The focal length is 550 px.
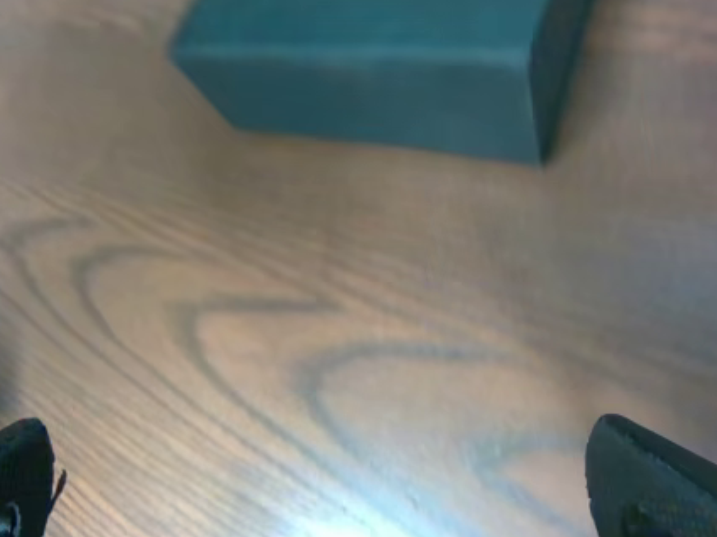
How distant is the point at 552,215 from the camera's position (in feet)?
0.930

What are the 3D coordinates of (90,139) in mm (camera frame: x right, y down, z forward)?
(-224, -108, 438)

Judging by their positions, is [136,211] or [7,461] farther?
[136,211]

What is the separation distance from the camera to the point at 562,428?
0.249 meters

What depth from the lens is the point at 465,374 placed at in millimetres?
271

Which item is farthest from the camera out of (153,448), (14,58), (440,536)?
(14,58)

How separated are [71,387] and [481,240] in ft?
0.917

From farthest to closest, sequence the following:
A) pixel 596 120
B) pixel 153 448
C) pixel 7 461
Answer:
pixel 153 448
pixel 596 120
pixel 7 461

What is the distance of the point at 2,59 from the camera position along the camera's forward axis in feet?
1.765

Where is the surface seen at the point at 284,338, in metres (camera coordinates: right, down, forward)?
(-0.042, 0.040, 0.311)

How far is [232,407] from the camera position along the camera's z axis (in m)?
0.307

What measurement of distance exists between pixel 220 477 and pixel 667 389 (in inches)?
8.68

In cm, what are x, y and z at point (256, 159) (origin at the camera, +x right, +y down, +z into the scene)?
(-6.9, -7.4, 36.5)

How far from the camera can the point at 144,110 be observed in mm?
424

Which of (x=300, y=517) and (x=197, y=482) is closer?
(x=300, y=517)

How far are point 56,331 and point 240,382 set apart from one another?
16.3cm

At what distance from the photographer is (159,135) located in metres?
0.408

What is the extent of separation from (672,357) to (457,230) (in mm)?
113

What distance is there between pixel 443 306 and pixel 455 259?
0.026 metres

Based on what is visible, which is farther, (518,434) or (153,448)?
(153,448)

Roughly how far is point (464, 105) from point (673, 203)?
0.354 feet

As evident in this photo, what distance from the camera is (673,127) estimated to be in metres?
0.278

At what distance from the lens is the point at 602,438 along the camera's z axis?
0.303ft
